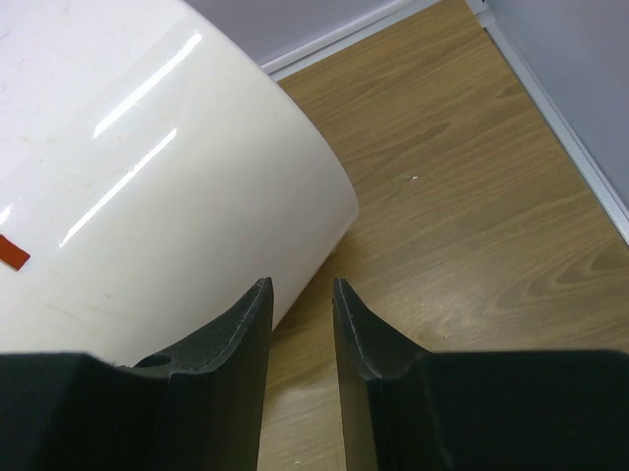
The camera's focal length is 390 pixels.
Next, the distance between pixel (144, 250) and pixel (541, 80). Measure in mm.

395 mm

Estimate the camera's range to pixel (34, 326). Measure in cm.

13.4 cm

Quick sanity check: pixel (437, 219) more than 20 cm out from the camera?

yes

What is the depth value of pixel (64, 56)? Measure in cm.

13.5 cm

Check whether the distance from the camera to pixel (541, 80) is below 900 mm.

yes

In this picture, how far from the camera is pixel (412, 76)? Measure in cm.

37.6 cm

